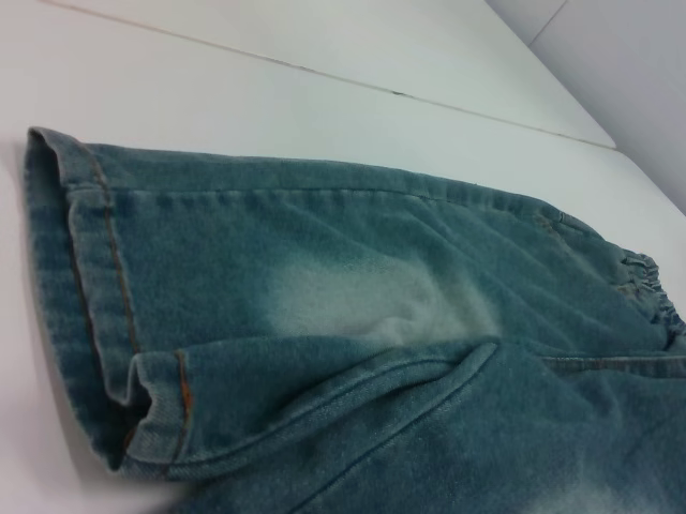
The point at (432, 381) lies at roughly 29 centimetres from the camera.
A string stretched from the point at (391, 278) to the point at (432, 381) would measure 9 centimetres.
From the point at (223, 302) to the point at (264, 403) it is 6 centimetres.
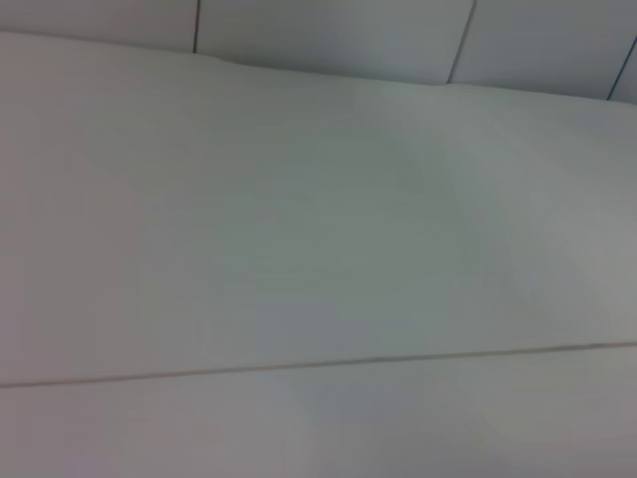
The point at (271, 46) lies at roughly 85 centimetres from the camera.
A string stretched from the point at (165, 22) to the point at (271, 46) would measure 14 centimetres.
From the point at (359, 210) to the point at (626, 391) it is 25 centimetres.
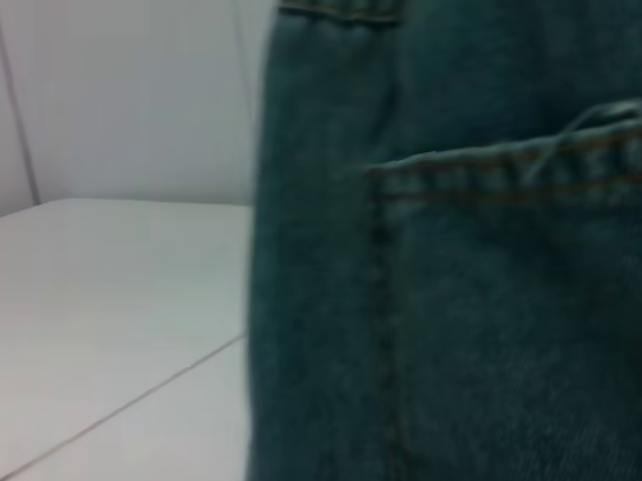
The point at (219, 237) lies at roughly 78 centimetres from the camera.
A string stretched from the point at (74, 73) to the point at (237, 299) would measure 55 centimetres.
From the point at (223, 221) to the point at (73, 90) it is 33 centimetres.
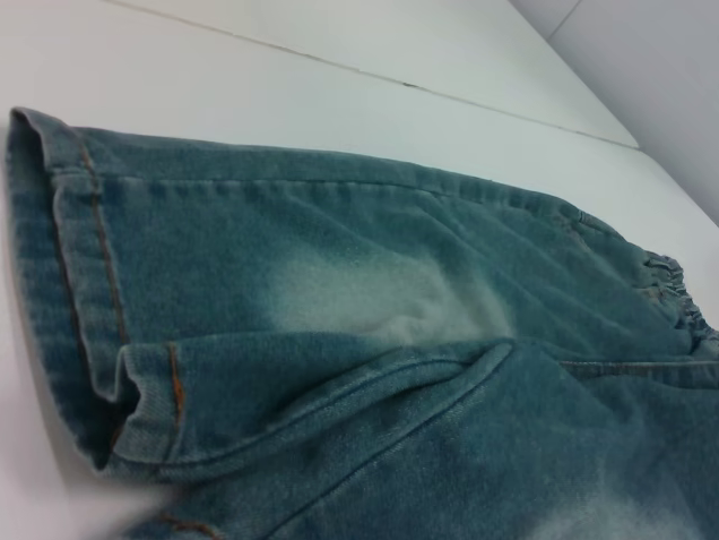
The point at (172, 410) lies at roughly 20 centimetres from the camera.
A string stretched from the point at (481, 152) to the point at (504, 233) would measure 13 centimetres.
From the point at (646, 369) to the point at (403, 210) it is 18 centimetres.
